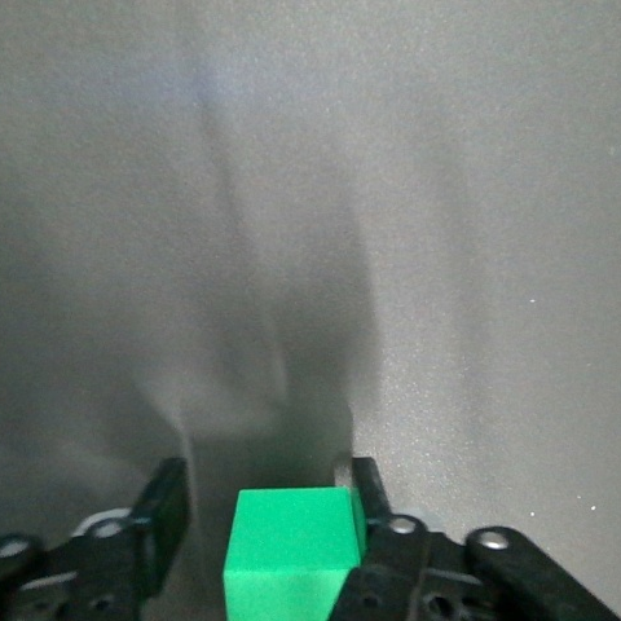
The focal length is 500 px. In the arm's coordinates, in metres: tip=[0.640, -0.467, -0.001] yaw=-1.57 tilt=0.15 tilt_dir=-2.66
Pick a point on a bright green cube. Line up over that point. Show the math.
Bright green cube: pixel (294, 549)
Spot straight below the gripper: (268, 505)
Offset right in the image ≈ 0.007 m
Offset up in the image ≈ 0.011 m (measured parallel to the ground, though from here the point appears below the landing spot)
Image right, in the arm's axes = (cos(yaw), sin(yaw)) = (cos(-1.57), sin(-1.57)) = (0.001, -1.000)
Image up, in the arm's axes = (-sin(yaw), cos(yaw)) = (1.000, 0.001)
Move = offset right × image right + offset up × image up = 0.007 × (0.001, -1.000) + 0.011 × (1.000, 0.001) = (0.011, -0.007) m
Goal = tip + move = (0.640, -0.467) + (0.011, -0.007) = (0.651, -0.474) m
Length of the move = √(0.011² + (-0.007)²) = 0.013 m
Lined up before the move (within 0.02 m)? 0.013 < 0.02, so yes
